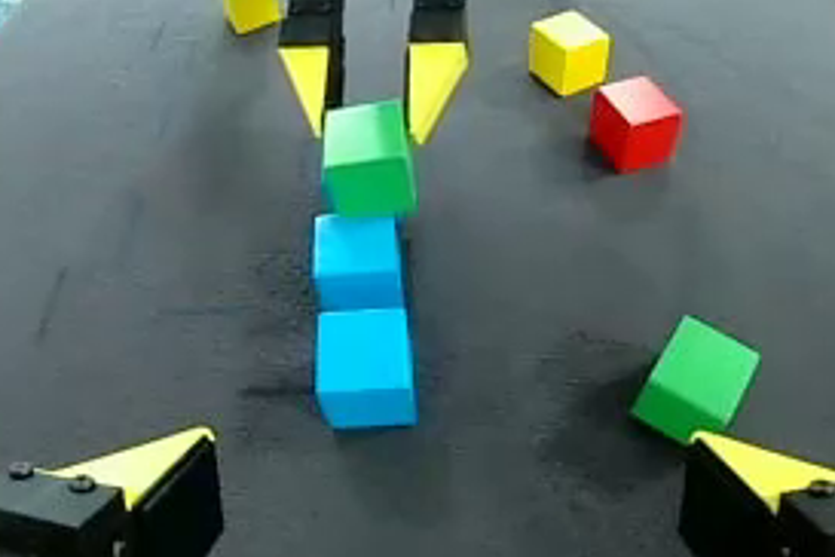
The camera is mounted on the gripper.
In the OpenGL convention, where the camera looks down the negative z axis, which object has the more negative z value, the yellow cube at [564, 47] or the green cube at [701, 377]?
The yellow cube
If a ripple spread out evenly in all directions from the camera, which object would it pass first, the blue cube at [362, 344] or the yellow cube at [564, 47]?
The blue cube
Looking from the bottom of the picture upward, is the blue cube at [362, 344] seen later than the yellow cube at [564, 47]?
No
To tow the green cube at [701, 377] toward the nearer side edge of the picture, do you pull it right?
Yes
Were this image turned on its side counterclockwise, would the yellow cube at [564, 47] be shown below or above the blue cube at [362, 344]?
Above
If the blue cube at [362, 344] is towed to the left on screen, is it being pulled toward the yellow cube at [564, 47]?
No
